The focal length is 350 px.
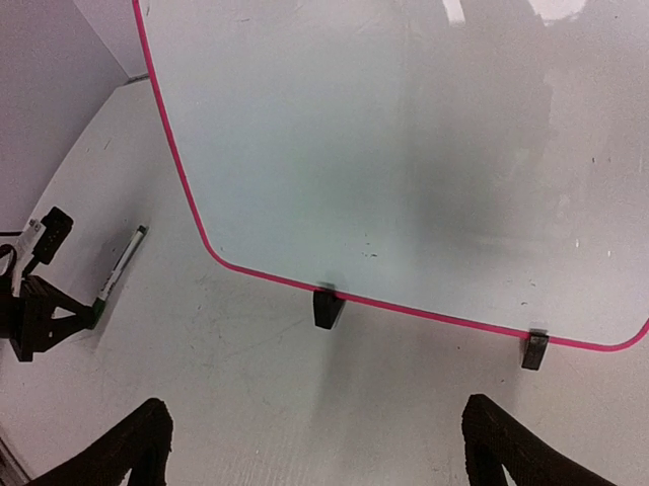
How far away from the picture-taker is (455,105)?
0.142 metres

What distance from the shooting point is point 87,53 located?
0.589m

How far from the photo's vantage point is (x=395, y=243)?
0.678 ft

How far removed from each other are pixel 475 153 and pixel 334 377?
0.186 meters

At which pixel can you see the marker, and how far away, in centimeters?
(117, 266), 36.9 centimeters

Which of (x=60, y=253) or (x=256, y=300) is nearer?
(x=256, y=300)

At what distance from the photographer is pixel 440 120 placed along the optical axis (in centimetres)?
15.0

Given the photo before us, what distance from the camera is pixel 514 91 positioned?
125mm

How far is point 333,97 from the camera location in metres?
0.165

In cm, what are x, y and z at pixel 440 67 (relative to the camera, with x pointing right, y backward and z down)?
(5.4, -13.3, -7.8)

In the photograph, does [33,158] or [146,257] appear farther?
[33,158]

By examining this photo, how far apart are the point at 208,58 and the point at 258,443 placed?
0.893ft

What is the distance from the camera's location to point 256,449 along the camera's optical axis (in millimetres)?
238

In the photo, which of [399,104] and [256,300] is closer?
[399,104]

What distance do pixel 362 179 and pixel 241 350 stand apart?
18.0cm

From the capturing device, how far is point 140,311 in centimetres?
33.2

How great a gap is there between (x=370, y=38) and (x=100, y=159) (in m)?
0.554

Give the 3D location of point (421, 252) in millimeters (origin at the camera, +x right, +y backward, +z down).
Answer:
(63, -203, 5)
